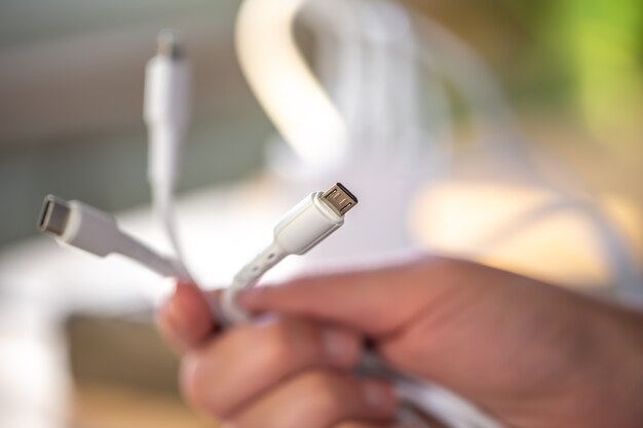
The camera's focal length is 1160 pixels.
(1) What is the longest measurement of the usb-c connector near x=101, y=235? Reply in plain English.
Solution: The overall length of the usb-c connector near x=101, y=235 works out to 40 millimeters.
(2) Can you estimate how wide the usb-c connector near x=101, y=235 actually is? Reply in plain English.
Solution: The breadth of the usb-c connector near x=101, y=235 is about 10 millimeters.
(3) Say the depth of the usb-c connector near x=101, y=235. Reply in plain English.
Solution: Measured from the camera, the usb-c connector near x=101, y=235 is 289 millimeters away.
